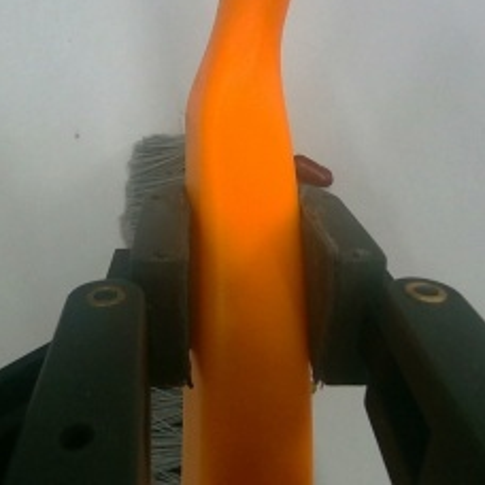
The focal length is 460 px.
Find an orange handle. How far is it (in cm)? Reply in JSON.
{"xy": [245, 447], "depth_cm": 8.3}
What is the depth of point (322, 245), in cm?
8.1
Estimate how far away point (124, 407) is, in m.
0.052
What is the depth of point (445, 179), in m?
0.157
